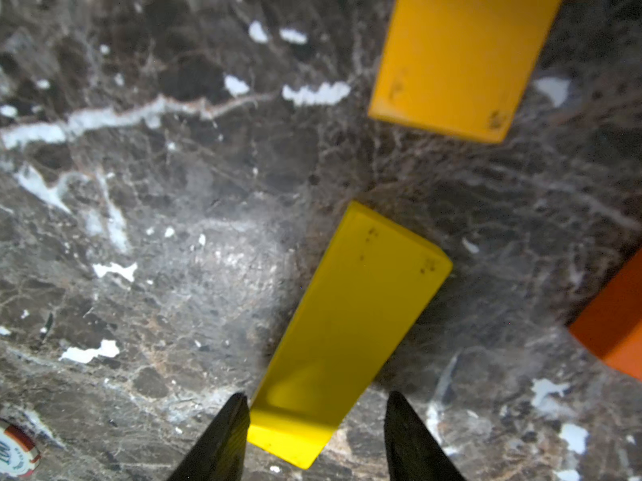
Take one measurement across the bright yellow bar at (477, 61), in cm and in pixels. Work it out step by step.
Real span ~ 2.9 cm
Opposite edges: (386, 41), (529, 73)
Apparent span = sqrt((529 - 386)**2 + (73 - 41)**2) = 147 px
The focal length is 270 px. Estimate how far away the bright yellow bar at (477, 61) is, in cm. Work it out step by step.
Depth = focal length * real span / apparent span = 270 * 2.9 / 147 = 5.3 cm
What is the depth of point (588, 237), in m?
0.075
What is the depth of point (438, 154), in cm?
7.3
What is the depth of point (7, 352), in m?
0.124
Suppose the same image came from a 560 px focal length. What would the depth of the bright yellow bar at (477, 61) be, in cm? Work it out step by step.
Depth = focal length * real span / apparent span = 560 * 2.9 / 147 = 11.0 cm
